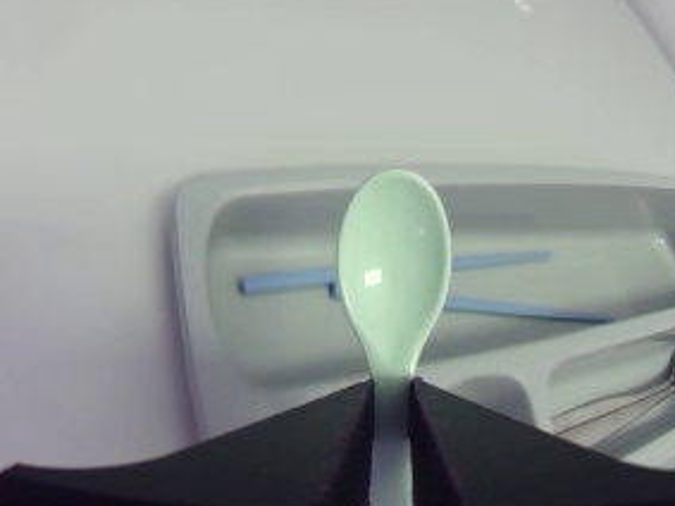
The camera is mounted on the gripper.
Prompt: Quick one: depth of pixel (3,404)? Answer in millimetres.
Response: Roughly 163 millimetres.

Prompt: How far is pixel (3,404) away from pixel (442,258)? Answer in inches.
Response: Around 6.3 inches, point to point.

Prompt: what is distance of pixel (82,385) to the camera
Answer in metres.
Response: Its depth is about 0.178 metres.

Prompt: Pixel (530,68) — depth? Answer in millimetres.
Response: Around 389 millimetres.

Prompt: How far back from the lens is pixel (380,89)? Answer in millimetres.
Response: It's roughly 307 millimetres from the lens.

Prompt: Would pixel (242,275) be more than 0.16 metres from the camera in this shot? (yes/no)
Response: Yes.

